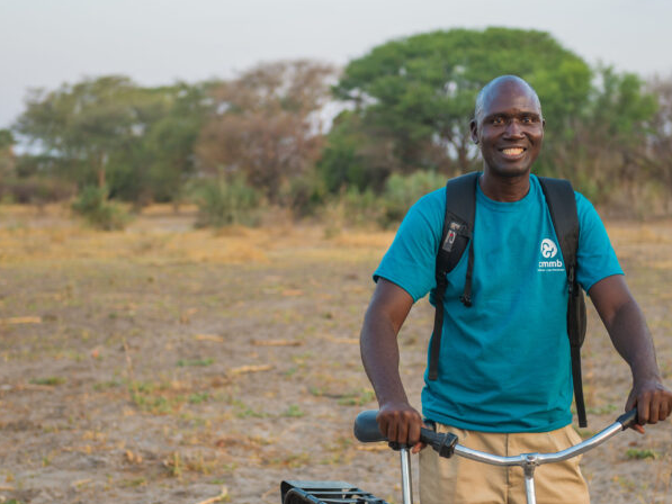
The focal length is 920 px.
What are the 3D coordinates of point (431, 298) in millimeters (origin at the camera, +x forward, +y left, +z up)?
(2342, -245, -119)

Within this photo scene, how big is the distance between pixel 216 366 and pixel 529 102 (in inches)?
253

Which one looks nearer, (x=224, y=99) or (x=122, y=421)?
(x=122, y=421)

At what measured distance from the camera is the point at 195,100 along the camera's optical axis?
48746mm

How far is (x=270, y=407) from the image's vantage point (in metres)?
6.93

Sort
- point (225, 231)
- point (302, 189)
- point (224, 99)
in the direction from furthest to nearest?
point (224, 99), point (302, 189), point (225, 231)

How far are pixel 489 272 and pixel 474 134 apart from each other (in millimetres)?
404

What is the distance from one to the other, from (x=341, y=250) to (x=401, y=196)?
16.6ft

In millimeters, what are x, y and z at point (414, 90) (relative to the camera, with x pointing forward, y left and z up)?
(34342, -2951, 6046)

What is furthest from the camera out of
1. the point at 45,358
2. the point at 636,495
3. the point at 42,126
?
the point at 42,126

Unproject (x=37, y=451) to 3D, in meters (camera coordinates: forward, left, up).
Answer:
(5.83, 1.85, -1.24)

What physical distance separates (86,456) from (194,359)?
2872mm

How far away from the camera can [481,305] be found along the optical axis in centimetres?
229

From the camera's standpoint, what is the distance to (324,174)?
124 ft

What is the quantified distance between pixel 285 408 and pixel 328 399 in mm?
424

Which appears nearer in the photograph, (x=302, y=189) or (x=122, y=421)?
(x=122, y=421)

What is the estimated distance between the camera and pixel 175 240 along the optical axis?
2191 centimetres

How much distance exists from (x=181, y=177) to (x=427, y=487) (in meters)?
44.9

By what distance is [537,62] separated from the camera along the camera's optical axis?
36189 millimetres

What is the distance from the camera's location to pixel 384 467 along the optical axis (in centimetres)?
547

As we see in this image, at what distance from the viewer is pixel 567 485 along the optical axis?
7.60 ft

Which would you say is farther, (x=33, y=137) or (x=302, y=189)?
(x=33, y=137)

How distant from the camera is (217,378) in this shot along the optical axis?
25.5 feet
